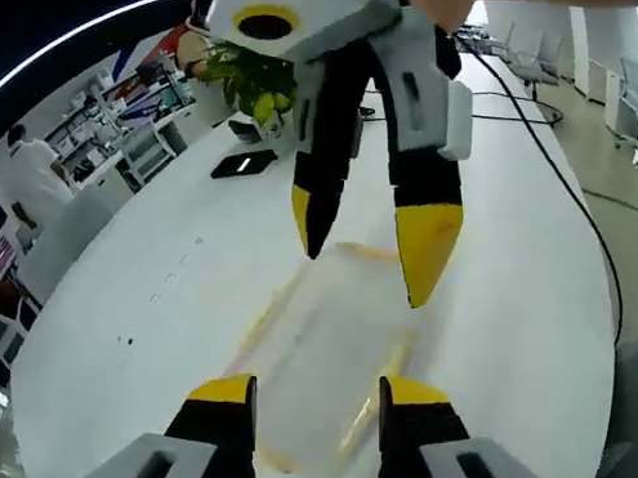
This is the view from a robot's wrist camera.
Seen from the camera, which is farther off, pixel 455,325 or pixel 174,108?

pixel 174,108

Looking at this photo, what's the depth of pixel 365,452?

about 167 mm

Depth reading at pixel 360,407?

about 198 mm

Estimate the depth separation of pixel 520,372 relative to pixel 414,31.

about 87 mm

Give me the range from the camera to pixel 117,129.

about 3018 mm

I want to know how far pixel 360,407 is from pixel 174,108.

about 4532 mm

How far is pixel 117,129 from pixel 520,372?

about 4631 mm

